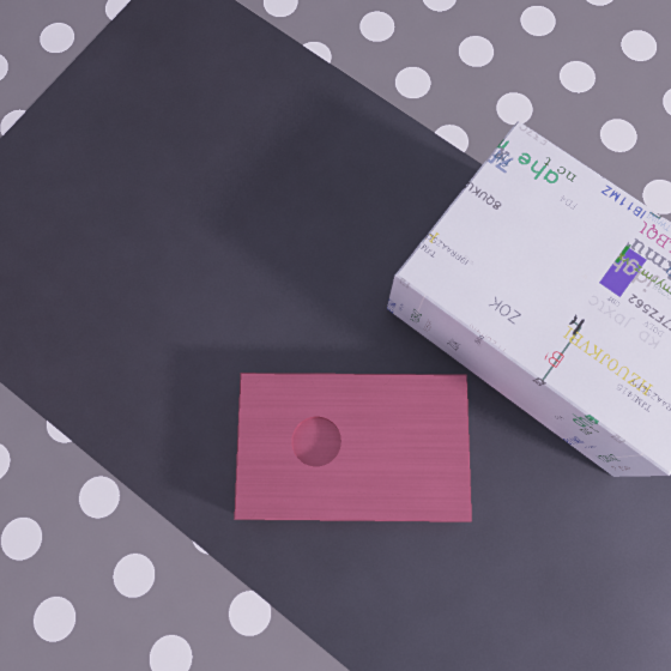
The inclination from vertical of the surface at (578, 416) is 1 degree.
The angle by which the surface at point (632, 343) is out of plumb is 90 degrees.
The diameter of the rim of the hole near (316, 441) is 0.02 meters.
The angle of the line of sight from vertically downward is 13 degrees.
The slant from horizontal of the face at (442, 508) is 0 degrees.
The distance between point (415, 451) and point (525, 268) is 0.08 meters.
